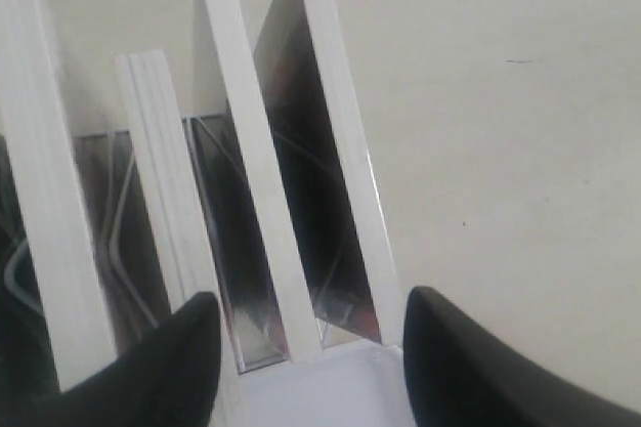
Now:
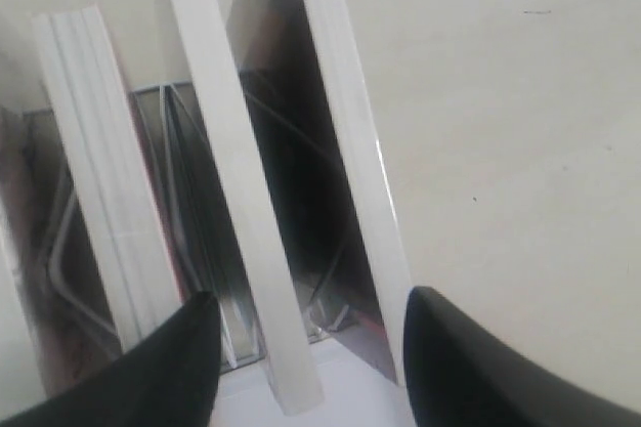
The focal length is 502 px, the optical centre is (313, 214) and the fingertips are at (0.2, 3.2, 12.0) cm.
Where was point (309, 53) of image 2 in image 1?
[317, 90]
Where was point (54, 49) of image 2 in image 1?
[130, 81]
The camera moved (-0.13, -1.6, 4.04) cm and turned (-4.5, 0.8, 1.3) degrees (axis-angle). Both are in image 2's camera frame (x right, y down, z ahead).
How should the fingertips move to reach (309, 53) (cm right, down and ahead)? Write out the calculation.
Match in image 1: (317, 90)
Lens distortion: small
Without the rotation = (317, 90) rotated by (4.5, -0.8, -1.3) degrees = (307, 47)
Shift in y = 47 - 53 = -6 px, too small to triangulate
Depth by eye ≈ 14.4 cm
Right of the camera = (x - centre x) · depth / focal length = (309 - 313) · 14.4 / 502 = -0.1 cm
Down from the camera = (y - centre y) · depth / focal length = (53 - 214) · 14.4 / 502 = -4.6 cm
Offset = (right, down, depth) - fingertips = (-0.1, -4.6, 14.4) - (0.2, 3.2, 12.0) = (-0.3, -7.8, 2.4) cm
Between the fingers? no
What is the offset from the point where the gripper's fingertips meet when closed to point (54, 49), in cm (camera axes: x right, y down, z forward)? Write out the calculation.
Match in image 1: (130, 81)
Lens distortion: small
Without the rotation = (130, 81) rotated by (4.5, -0.8, -1.3) degrees = (114, 41)
Shift in x = 114 - 54 = 60 px
Pixels from centre = 114 - 313 = -199 px
Depth = (focal length · move right - pixels from centre · move ahead) / shift = (502 · (-0.13) - (-199) · 4.04) / 60 = (-65.26 - (-803.96)) / 60 = 738.7 / 60 = 12.3 cm
Right of the camera ≈ -6.2 cm
Down from the camera ≈ -4.0 cm
Offset = (right, down, depth) - fingertips = (-6.2, -4.0, 12.3) - (0.2, 3.2, 12.0) = (-6.4, -7.2, 0.3) cm
Between the fingers? no
